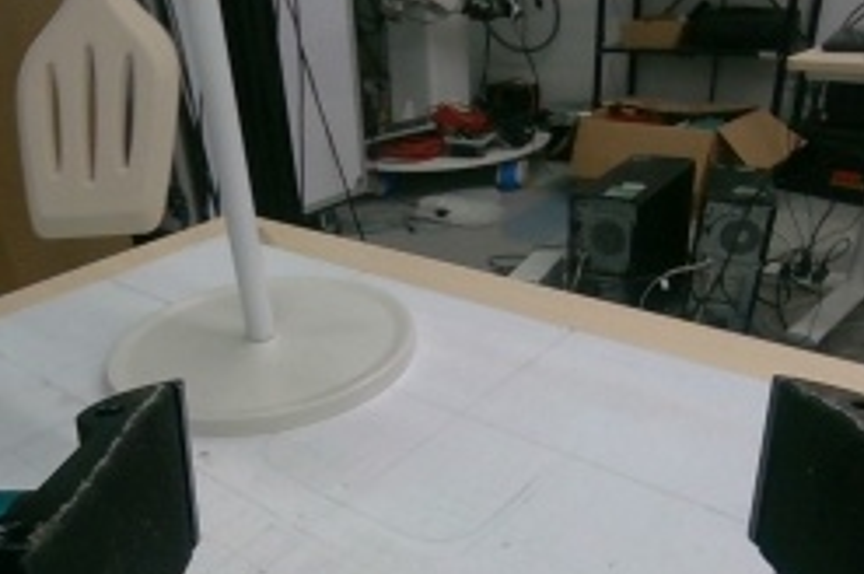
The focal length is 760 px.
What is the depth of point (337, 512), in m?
0.374
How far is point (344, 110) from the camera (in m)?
2.604
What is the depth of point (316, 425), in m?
0.444
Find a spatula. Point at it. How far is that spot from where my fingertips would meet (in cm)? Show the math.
Where the fingertips would meet: at (455, 439), depth: about 11.2 cm
Spatula: at (99, 71), depth: about 30.4 cm
Forward = object depth - fingertip depth = 30.4 - 11.2 = 19.2 cm
Right of the fingertips: about -12.8 cm
Down from the fingertips: about -13.6 cm
Straight-line distance = sqrt(forward^2 + right^2 + down^2) = sqrt(19.2^2 + (-12.8)^2 + (-13.6)^2) = 26.8 cm
